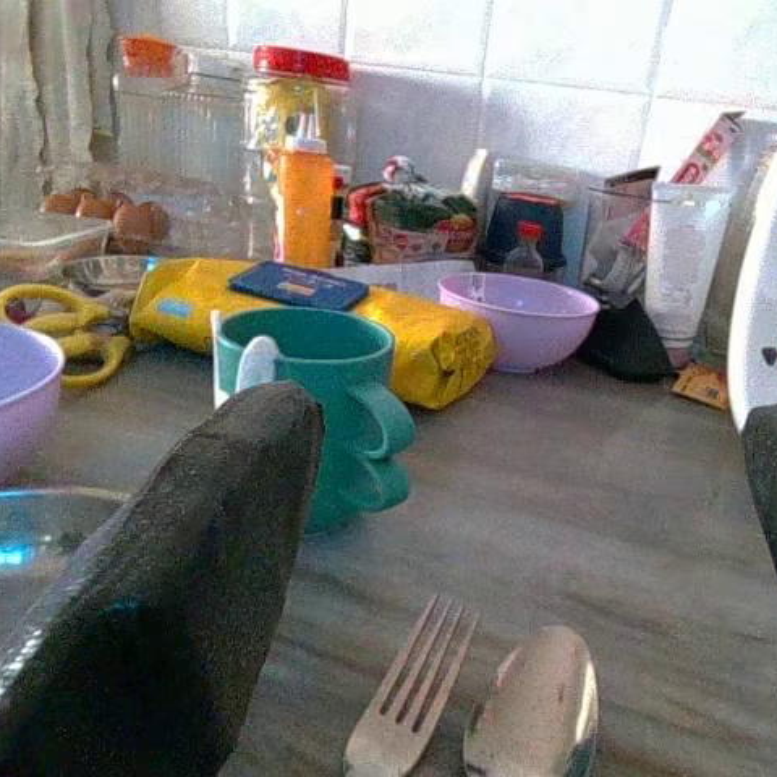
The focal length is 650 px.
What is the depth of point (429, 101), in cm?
77.2
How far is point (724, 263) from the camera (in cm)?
59.9
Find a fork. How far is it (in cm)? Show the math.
Position in the image: (413, 695)
Edge pixels: (384, 680), (442, 713)
Apparent size = sqrt((442 - 384)**2 + (713 - 680)**2) = 67 px
True size ~ 2.4 cm
Distance from the camera = focal length * true size / apparent size = 650 * 2.4 / 67 = 23.3 cm
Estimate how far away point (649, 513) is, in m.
0.37
